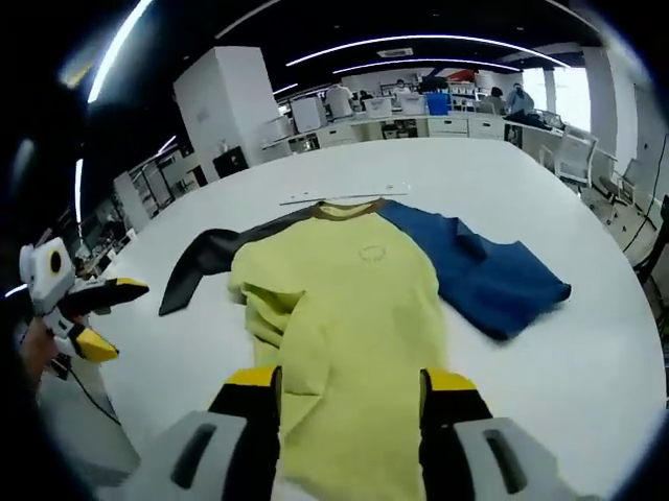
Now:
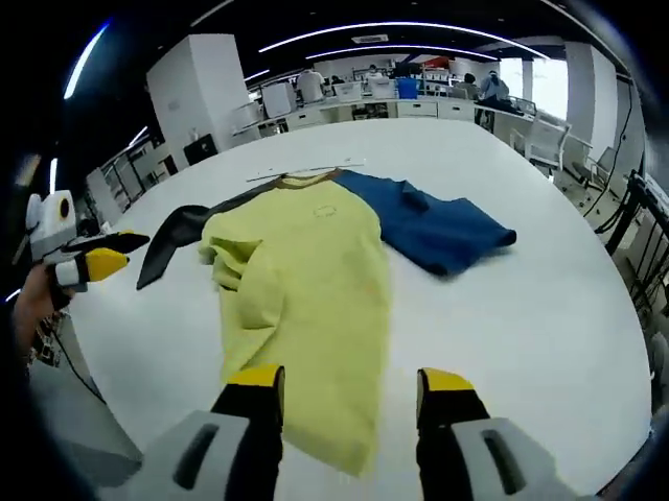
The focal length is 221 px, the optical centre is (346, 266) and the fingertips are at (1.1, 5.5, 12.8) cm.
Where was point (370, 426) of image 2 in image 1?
[415, 493]
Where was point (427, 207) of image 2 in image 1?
[484, 255]
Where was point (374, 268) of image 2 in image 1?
[431, 329]
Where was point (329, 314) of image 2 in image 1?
[381, 384]
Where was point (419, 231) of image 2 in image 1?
[479, 286]
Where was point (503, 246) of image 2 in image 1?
[558, 302]
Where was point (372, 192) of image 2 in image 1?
[422, 230]
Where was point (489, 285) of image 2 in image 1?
[545, 348]
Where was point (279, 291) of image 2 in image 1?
[325, 356]
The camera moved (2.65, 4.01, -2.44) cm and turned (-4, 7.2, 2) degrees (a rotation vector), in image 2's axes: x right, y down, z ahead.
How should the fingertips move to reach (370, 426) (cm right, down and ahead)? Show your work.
In image 1: (415, 493)
Lens distortion: too large to triangulate
Estimated depth: about 11.8 cm
Right of the camera: about 1.6 cm
Down from the camera: about 10.6 cm
From the fingertips = (right, down, depth) - fingertips = (1.6, 10.6, 11.8) - (1.1, 5.5, 12.8) = (0.5, 5.1, -1.0) cm
Would closing now pinch that exact spot? no
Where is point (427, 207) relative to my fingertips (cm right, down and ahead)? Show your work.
In image 1: (484, 255)
Lens distortion: too large to triangulate
Estimated depth: about 25.8 cm
Right of the camera: about 10.1 cm
Down from the camera: about -7.6 cm
From the fingertips = (right, down, depth) - fingertips = (10.1, -7.6, 25.8) - (1.1, 5.5, 12.8) = (9.0, -13.1, 13.0) cm
Would closing now pinch that exact spot? no
